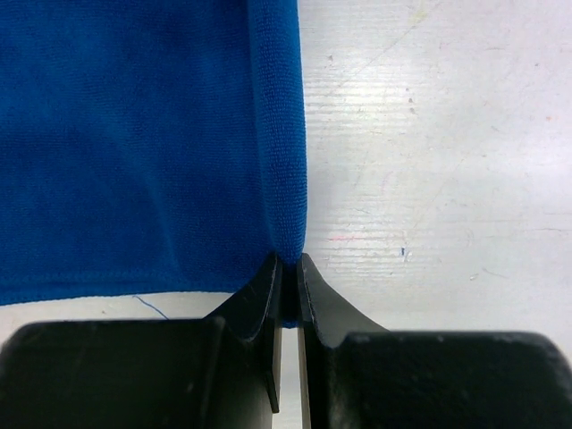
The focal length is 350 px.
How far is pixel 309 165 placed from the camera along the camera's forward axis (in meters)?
0.176

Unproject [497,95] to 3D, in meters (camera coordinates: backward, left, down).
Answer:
(-0.175, -0.103, -0.063)

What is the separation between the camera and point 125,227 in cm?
17.2

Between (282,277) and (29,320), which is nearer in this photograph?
(282,277)

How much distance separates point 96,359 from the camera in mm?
32

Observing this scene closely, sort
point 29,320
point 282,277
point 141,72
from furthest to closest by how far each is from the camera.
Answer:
point 29,320 → point 141,72 → point 282,277

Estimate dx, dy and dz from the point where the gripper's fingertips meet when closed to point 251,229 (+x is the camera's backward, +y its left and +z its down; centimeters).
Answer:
(-1.8, 1.8, -1.4)

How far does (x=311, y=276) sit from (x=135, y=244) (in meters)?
0.102

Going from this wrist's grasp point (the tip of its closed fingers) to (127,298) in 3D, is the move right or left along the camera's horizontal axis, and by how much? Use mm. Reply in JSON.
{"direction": "left", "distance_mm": 85}

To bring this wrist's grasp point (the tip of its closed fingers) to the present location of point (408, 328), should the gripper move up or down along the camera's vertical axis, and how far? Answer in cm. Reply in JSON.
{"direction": "down", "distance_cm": 4.2}

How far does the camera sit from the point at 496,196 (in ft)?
0.605

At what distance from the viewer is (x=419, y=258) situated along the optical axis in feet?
0.617

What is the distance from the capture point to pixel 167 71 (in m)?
0.159

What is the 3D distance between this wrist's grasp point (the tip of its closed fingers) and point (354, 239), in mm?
49

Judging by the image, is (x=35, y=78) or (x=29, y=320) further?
(x=29, y=320)

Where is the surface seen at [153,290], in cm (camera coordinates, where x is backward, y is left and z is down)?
(-17.8, 7.1, 3.5)

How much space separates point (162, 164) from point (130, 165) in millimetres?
16

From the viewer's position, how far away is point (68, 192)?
16.8 cm

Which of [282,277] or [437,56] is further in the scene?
[437,56]

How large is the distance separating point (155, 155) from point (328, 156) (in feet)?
0.272

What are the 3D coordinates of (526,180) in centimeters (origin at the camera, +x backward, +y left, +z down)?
(-18.4, -12.4, -2.1)

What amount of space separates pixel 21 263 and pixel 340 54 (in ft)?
0.616

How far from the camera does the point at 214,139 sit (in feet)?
0.536

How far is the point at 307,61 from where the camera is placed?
16.8cm

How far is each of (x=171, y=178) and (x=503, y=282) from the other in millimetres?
185

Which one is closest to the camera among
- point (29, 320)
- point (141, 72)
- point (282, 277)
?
point (282, 277)
